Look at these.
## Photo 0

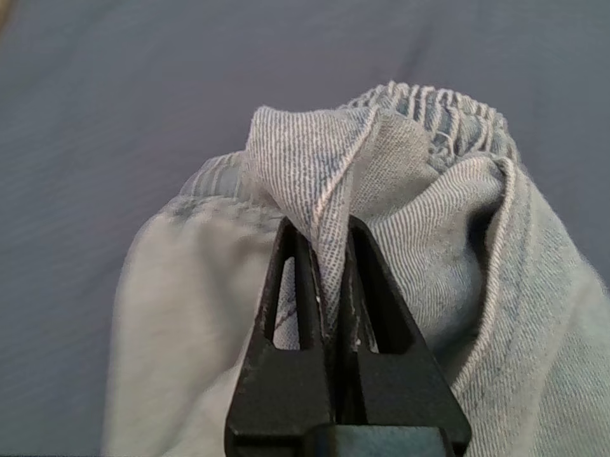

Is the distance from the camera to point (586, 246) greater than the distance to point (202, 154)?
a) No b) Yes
a
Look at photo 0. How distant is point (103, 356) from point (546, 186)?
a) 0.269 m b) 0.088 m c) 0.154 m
a
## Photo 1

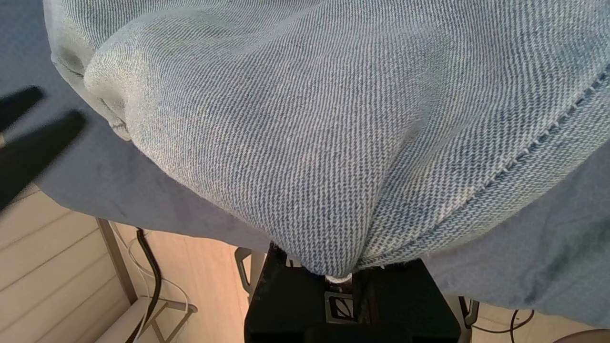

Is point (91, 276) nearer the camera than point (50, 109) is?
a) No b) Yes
a
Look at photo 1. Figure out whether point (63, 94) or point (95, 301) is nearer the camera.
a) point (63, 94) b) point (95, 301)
a
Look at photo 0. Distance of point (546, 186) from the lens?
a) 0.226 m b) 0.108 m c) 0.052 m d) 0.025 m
a
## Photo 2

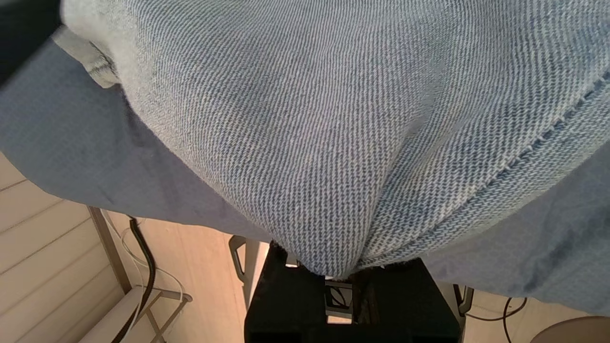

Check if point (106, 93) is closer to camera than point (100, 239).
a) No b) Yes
b
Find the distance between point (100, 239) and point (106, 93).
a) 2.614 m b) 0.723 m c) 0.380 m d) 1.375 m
d
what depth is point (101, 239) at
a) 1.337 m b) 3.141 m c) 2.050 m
a
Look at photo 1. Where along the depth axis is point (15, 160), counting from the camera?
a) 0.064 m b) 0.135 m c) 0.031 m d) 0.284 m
b
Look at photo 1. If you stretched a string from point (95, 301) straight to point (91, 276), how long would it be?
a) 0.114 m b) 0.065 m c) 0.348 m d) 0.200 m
a
